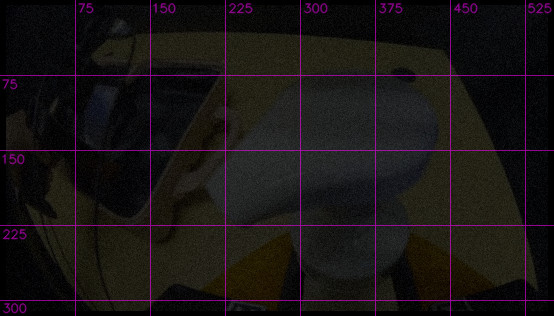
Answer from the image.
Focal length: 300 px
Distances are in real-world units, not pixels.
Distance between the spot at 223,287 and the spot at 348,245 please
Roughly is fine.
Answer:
5 cm
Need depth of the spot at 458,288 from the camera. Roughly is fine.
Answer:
Approximately 8 cm.
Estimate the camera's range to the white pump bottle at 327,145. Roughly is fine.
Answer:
That's 7 cm.
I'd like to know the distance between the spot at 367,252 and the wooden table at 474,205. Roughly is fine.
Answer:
It comes to 36 cm.
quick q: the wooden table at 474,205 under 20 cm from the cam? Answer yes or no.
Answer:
No.
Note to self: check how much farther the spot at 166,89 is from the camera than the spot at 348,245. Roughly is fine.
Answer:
Roughly 41 cm farther from the camera.
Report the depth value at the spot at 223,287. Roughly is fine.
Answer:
Looks like 10 cm.
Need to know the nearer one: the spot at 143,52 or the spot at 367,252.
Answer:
The spot at 367,252 is nearer.
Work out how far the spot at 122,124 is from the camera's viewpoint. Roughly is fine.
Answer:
It's roughly 47 cm from the lens.
